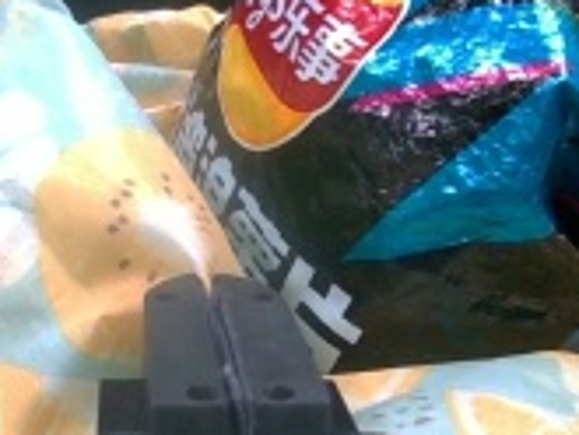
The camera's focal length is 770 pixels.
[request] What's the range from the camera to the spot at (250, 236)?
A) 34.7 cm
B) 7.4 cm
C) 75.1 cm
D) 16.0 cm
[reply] D
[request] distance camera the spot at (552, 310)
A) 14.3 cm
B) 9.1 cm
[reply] A
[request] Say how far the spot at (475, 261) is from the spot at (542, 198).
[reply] 1.6 cm.
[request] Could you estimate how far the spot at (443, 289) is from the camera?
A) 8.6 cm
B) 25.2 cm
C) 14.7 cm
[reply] C
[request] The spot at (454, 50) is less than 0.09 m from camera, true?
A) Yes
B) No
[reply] B
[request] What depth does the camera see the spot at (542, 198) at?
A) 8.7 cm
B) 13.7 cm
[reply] B
